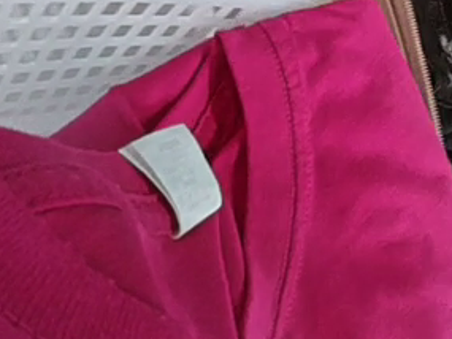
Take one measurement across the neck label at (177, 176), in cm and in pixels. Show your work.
True size ≈ 2.8 cm
Edge pixels: (149, 133), (206, 220)
Apparent size = sqrt((206 - 149)^2 + (220 - 133)^2) = 104 px
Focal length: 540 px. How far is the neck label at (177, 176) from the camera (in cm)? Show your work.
Depth = focal length * true size / apparent size = 540 * 2.8 / 104 = 14.5 cm
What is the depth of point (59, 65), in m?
0.193
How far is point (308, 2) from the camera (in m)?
0.204
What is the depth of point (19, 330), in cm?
7.8
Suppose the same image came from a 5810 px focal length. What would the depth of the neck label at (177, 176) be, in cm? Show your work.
Depth = focal length * true size / apparent size = 5810 * 2.8 / 104 = 156.4 cm
